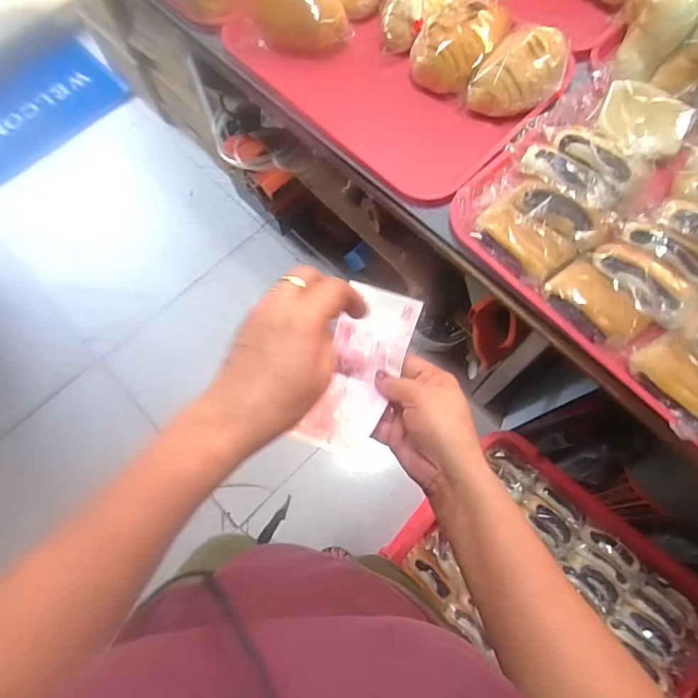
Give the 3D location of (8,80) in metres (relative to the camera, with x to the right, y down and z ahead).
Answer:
(-1.063, -0.837, 1.513)

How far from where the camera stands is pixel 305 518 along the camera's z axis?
1149mm

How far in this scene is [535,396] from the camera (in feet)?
3.47

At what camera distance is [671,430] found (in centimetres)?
47.7

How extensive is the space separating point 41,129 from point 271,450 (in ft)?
3.96

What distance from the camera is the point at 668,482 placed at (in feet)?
3.09

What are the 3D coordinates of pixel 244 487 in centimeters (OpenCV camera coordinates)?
(-25.3, 33.4, 117.1)

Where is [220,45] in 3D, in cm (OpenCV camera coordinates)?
(-17.5, -41.5, 66.1)

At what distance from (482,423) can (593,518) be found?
1.219ft

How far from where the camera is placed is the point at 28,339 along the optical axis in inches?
49.55

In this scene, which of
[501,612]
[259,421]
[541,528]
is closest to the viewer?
[259,421]

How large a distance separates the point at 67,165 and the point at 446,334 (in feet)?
3.97

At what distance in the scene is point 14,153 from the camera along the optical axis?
4.727ft

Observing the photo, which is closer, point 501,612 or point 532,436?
point 501,612

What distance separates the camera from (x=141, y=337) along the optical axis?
129.2cm

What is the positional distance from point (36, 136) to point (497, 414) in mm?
1551

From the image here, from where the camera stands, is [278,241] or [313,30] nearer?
[313,30]

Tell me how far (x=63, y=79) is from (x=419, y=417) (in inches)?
67.77

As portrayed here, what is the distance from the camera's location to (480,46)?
0.60m

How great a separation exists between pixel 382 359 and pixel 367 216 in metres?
0.60

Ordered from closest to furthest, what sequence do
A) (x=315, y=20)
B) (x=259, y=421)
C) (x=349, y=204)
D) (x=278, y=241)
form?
1. (x=259, y=421)
2. (x=315, y=20)
3. (x=349, y=204)
4. (x=278, y=241)

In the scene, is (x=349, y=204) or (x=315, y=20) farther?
(x=349, y=204)

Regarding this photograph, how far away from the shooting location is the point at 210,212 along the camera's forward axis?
4.580 ft
